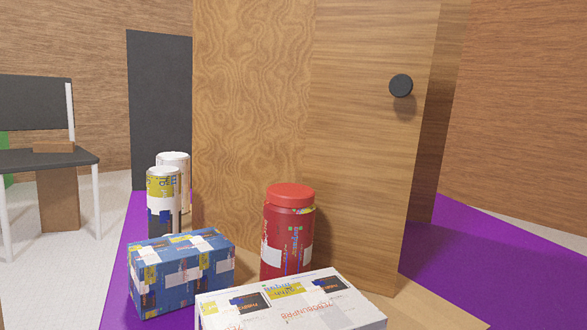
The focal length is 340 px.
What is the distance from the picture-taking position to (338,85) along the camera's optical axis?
0.440 metres

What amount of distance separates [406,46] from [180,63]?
2.295 feet

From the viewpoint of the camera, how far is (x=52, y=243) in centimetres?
178.1

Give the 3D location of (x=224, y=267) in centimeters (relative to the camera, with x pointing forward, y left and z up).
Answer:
(44.3, 9.0, -13.4)

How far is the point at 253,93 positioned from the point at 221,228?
245 mm

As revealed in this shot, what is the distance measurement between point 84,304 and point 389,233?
1386 millimetres

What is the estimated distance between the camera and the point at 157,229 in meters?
0.541

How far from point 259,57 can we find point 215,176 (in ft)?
0.707

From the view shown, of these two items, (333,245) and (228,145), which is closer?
(333,245)

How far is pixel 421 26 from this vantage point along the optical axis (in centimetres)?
39.2

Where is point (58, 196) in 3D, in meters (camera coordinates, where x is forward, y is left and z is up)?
(1.867, 1.295, -0.172)

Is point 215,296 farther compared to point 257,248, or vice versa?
point 257,248

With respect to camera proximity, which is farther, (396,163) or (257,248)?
(257,248)

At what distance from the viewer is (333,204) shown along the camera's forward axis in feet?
1.556

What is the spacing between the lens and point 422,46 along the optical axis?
0.396 metres

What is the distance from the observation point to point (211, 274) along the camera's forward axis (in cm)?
43.4

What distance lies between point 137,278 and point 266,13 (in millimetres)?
383

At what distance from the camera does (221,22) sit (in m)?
0.524

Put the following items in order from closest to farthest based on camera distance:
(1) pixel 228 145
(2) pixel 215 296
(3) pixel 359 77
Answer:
(2) pixel 215 296 < (3) pixel 359 77 < (1) pixel 228 145

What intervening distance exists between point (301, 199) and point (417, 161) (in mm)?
418

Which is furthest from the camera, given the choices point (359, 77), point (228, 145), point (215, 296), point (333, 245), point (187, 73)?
point (187, 73)

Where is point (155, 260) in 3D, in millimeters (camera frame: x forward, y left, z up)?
(394, 160, -112)

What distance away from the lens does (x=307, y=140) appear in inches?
18.52
